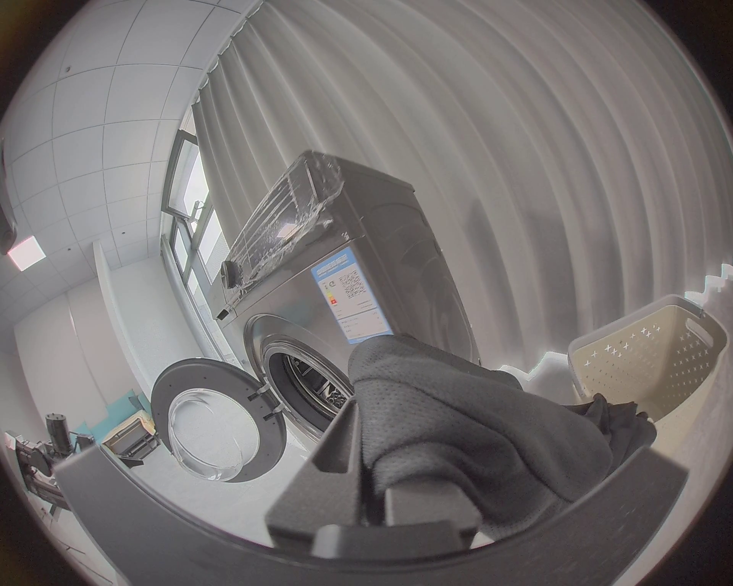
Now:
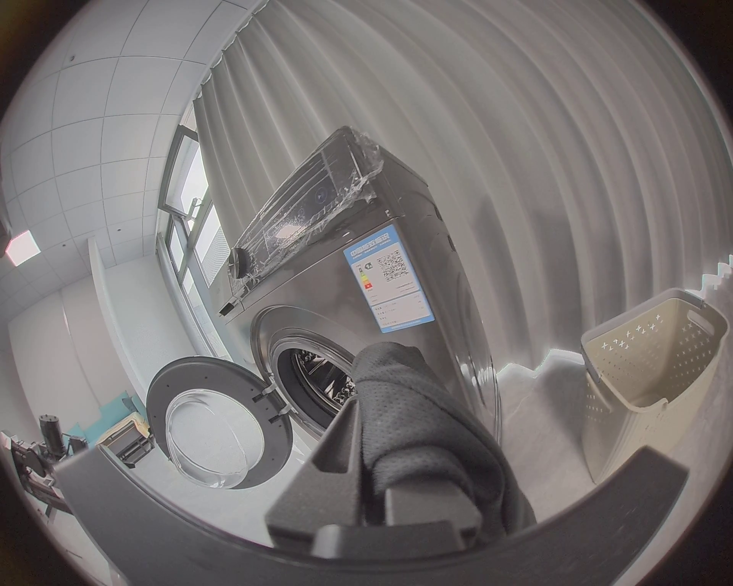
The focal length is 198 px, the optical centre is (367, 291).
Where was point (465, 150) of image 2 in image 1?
[454, 152]
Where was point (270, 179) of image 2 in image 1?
[267, 185]
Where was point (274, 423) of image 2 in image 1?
[268, 421]
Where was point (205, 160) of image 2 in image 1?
[205, 165]
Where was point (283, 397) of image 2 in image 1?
[276, 396]
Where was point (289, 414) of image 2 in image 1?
[282, 412]
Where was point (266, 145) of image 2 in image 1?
[262, 151]
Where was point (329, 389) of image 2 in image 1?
[323, 389]
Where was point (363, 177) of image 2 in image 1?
[320, 204]
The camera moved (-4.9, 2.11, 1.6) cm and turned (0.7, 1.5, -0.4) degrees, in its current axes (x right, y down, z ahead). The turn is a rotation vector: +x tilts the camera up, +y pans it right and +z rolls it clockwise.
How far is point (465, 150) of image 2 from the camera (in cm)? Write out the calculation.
In image 1: (454, 152)
Lens distortion: too large to triangulate
Depth: about 50.8 cm
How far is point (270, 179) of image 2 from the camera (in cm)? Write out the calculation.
In image 1: (267, 185)
Lens distortion: too large to triangulate
Depth: about 87.5 cm
